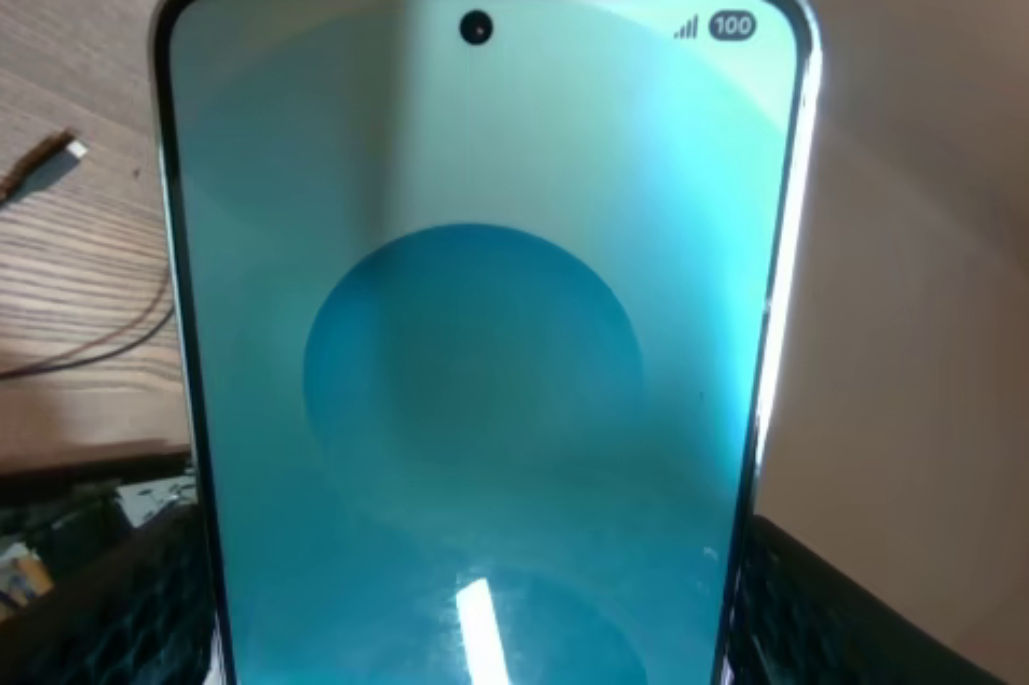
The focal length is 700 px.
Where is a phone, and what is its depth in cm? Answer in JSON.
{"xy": [485, 156], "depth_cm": 7.6}
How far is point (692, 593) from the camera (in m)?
0.093
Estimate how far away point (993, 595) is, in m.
0.763
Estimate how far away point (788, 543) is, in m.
0.082
